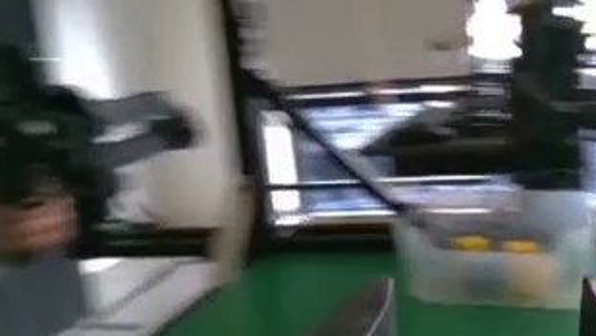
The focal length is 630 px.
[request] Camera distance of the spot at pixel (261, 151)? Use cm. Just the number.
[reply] 80.7
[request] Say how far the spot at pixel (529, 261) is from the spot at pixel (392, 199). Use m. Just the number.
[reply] 0.258
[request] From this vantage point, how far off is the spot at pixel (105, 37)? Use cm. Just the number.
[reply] 269.3
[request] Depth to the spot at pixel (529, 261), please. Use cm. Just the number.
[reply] 54.7
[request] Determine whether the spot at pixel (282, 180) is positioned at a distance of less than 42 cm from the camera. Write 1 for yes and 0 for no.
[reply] 0
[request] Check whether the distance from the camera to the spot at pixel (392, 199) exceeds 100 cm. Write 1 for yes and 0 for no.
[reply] 0
